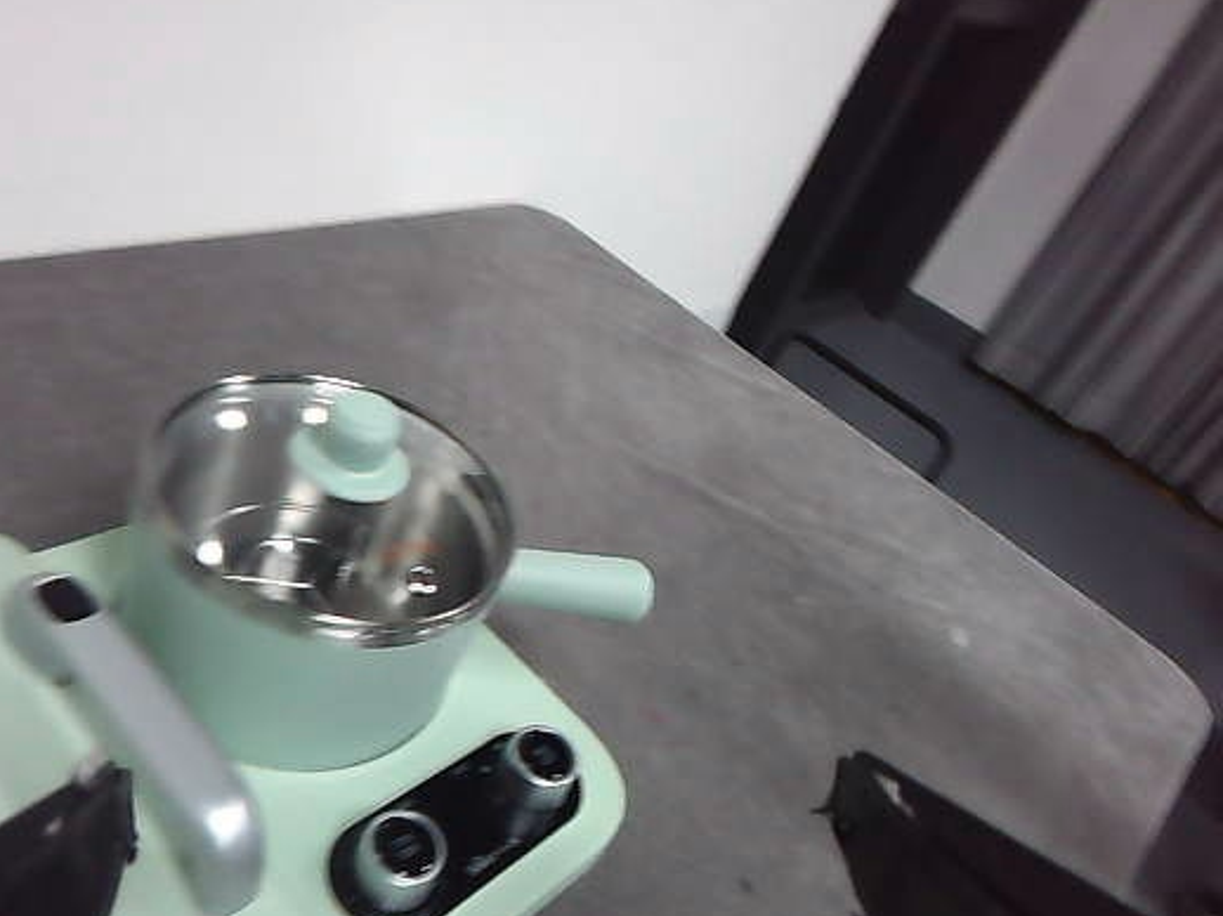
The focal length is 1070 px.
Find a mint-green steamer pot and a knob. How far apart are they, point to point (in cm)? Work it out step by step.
Mint-green steamer pot: pixel (291, 605), depth ≈ 39.2 cm
Knob: pixel (402, 846), depth ≈ 41.2 cm
Difference across the image ≈ 10.2 cm
Depth difference = 41.2 − 39.2 = 2.0 cm
Distance = √(difference across the image² + depth difference²) = √(10.2² + 2.0²) = 10.4 cm
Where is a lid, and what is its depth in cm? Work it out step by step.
Position in the image: (312, 499)
Edge pixels: (154, 440), (502, 575)
Size in the image = √((502 − 154)² + (575 − 440)²) = 373 px
Physical size ≈ 15.3 cm
Depth = focal length × physical size / size in the image = 1070 × 15.3 / 373 = 43.9 cm
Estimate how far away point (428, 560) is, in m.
0.443
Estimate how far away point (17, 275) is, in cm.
73.5
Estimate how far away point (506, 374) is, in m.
0.853
